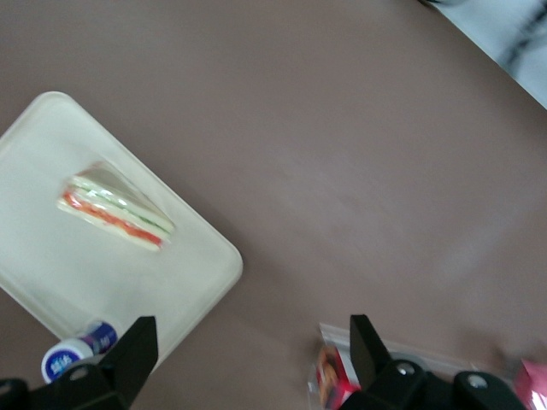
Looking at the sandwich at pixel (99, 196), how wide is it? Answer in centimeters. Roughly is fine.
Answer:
8
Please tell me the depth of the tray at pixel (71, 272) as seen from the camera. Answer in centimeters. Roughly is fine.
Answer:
47
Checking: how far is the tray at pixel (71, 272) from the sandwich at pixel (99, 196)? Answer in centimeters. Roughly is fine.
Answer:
14
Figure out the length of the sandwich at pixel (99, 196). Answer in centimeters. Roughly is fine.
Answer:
15
